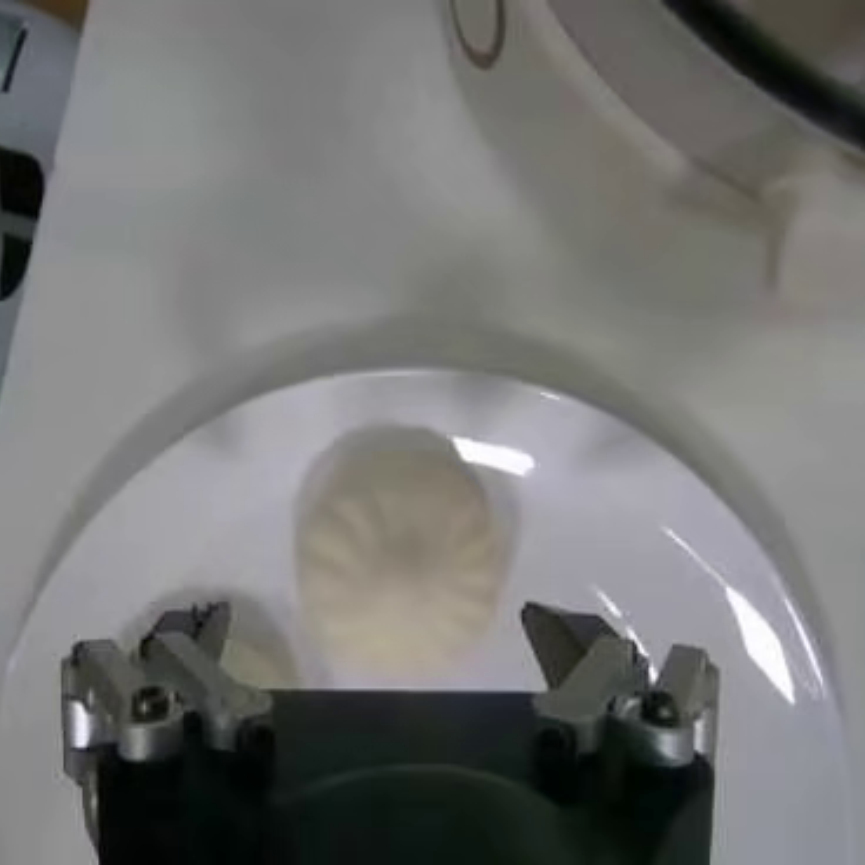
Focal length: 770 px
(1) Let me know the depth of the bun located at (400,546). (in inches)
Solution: 12.0 inches
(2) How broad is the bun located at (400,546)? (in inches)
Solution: 3.4 inches
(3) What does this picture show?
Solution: A robot gripper is held over a shiny white plate with pale pleated buns on a white table, with a rounded, dark-rimmed object at the upper right.
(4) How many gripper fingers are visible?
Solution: Two gripper fingers are visible.
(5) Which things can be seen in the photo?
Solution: Gripper, plate, pleated buns, white table, part of a pot-like object
